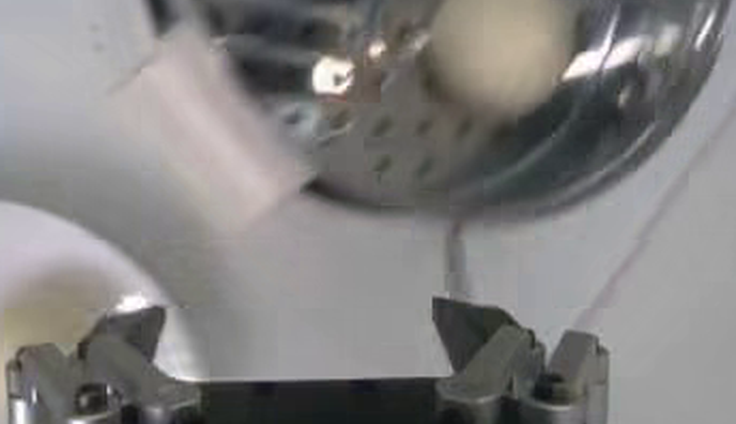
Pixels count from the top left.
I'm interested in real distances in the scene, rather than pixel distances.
Distance (the spot at pixel (131, 418), the spot at pixel (632, 110)) - 31.3 cm
the spot at pixel (73, 217) distance from viewpoint - 45.3 cm
lens-to-spot at pixel (298, 58) distance - 35.4 cm
